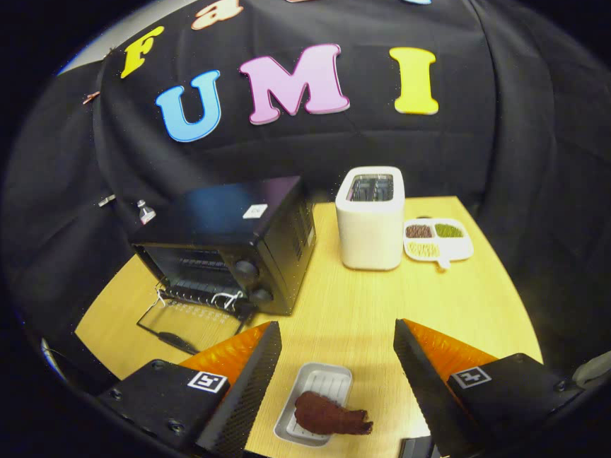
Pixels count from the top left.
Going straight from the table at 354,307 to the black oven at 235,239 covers twenty-three centimetres.
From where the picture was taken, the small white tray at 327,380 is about twenty-five centimetres away.
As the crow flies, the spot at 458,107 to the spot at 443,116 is eight centimetres.
